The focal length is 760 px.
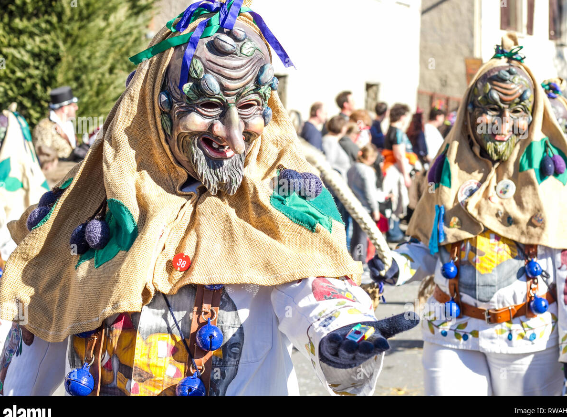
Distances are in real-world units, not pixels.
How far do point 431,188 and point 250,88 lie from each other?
5.55 ft

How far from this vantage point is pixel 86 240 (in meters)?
2.11

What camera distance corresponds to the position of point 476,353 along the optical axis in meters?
3.32

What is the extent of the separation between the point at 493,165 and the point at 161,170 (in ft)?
5.90

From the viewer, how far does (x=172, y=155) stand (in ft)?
6.98

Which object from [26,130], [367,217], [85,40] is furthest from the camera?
[85,40]

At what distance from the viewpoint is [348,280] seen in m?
2.06

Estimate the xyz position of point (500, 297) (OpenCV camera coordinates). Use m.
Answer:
(0.93, 0.38, 3.25)

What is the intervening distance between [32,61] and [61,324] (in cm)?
854

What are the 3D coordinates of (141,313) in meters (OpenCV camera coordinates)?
(-0.38, 0.28, 2.02)

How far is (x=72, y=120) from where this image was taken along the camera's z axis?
25.2 ft

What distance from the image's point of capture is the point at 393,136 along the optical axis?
29.6 feet

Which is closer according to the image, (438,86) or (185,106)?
(185,106)

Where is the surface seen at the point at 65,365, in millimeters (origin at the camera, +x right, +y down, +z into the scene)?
(-660, 475, 2299)

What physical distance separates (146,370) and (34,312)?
1.32 ft

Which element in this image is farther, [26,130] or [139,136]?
[26,130]

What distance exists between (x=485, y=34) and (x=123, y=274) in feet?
57.7

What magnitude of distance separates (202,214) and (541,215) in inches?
69.0

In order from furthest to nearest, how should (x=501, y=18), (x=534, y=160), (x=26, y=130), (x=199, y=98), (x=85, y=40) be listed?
(x=501, y=18) > (x=85, y=40) > (x=26, y=130) > (x=534, y=160) > (x=199, y=98)

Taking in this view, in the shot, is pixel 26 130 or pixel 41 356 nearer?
pixel 41 356

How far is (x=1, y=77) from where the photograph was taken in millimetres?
9939

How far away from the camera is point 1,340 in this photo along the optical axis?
4515mm
